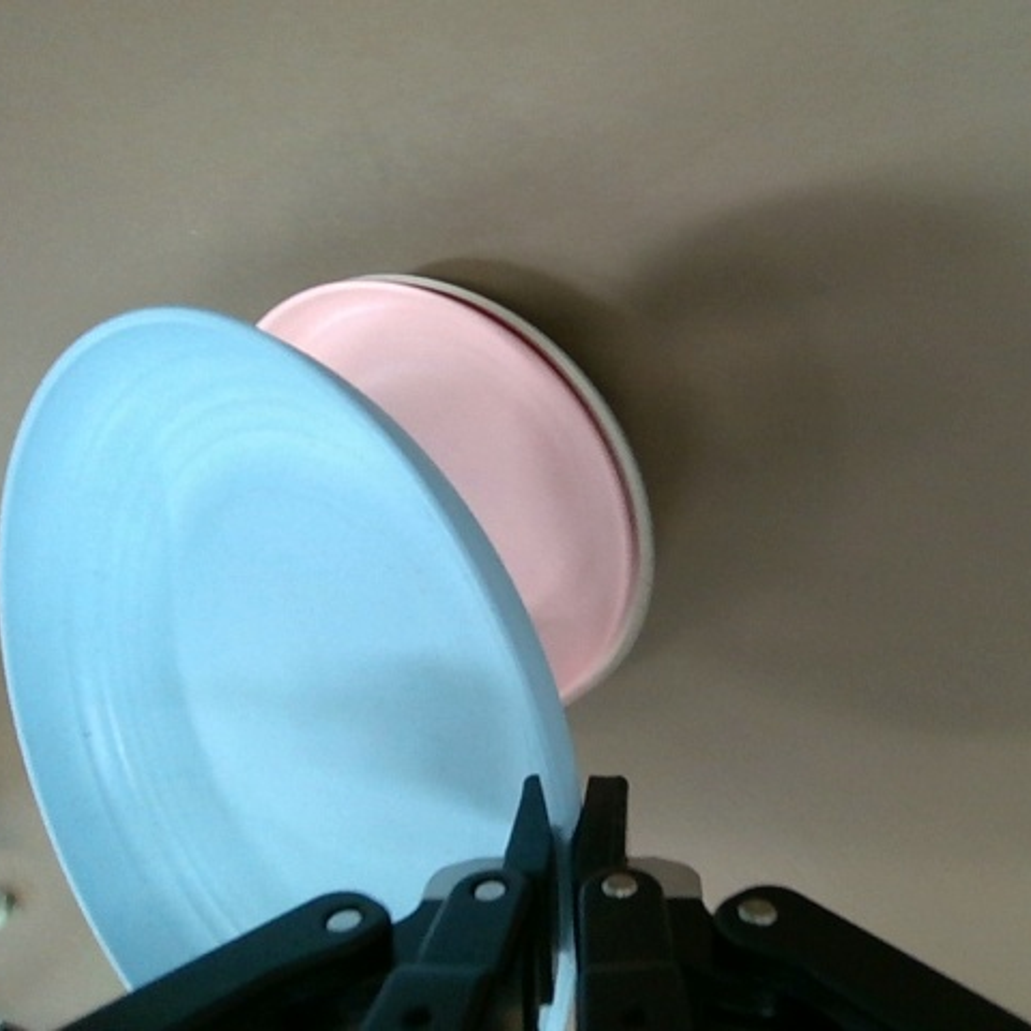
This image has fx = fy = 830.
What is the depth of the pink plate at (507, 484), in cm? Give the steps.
Real size: about 16.3 cm
Edges: (362, 277), (641, 621)
Size in pixels = sqrt((641 - 362)^2 + (621 - 277)^2) = 443 px
Depth = focal length * real size / size in pixels = 830 * 16.3 / 443 = 30.5 cm
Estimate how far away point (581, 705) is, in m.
0.38
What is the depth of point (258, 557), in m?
0.20
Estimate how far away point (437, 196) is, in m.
0.31
